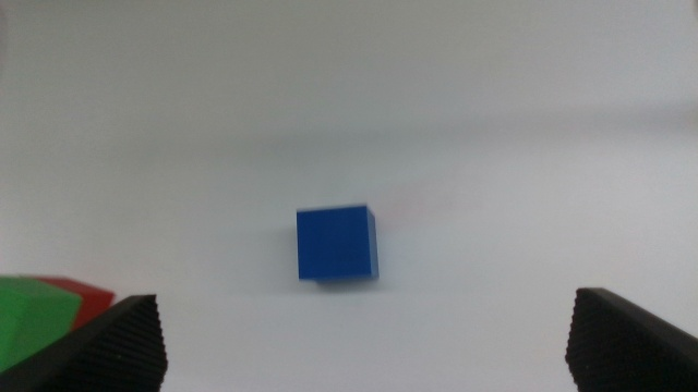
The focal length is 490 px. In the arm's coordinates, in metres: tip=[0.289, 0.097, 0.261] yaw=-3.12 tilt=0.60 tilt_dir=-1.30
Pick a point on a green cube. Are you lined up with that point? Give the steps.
Green cube: at (39, 306)
Where the gripper would land if lowered straight down: (415, 314)
Gap right in the picture ≈ -0.238 m
Gap up in the picture ≈ 0.003 m
Picture right, in the arm's axes = (cos(yaw), sin(yaw)) = (cos(-3.12), sin(-3.12)) = (-1.000, -0.022)
Picture up, in the arm's axes = (-sin(yaw), cos(yaw)) = (0.022, -1.000)
Move = gap right * picture right + gap up * picture up = -0.238 * (-1.000, -0.022) + 0.003 * (0.022, -1.000) = (0.238, 0.002) m
New position = tip + move = (0.289, 0.097) + (0.238, 0.002) = (0.527, 0.099) m
Distance to move = sqrt(0.238^2 + 0.002^2) = 0.238 m
Lined up (within 0.02 m)? 0.238 >= 0.02, so no
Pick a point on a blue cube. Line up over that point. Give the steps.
Blue cube: at (338, 255)
Where the gripper would land if lowered straight down: (415, 314)
Gap right in the picture ≈ -0.048 m
Gap up in the picture ≈ 0.038 m
Picture right, in the arm's axes = (cos(yaw), sin(yaw)) = (cos(-3.12), sin(-3.12)) = (-1.000, -0.022)
Picture up, in the arm's axes = (-sin(yaw), cos(yaw)) = (0.022, -1.000)
Move = gap right * picture right + gap up * picture up = -0.048 * (-1.000, -0.022) + 0.038 * (0.022, -1.000) = (0.049, -0.037) m
New position = tip + move = (0.289, 0.097) + (0.049, -0.037) = (0.338, 0.060) m
Distance to move = sqrt(0.049^2 + (-0.037)^2) = 0.061 m
Lined up before moving (within 0.02 m)? 0.061 >= 0.02, so no
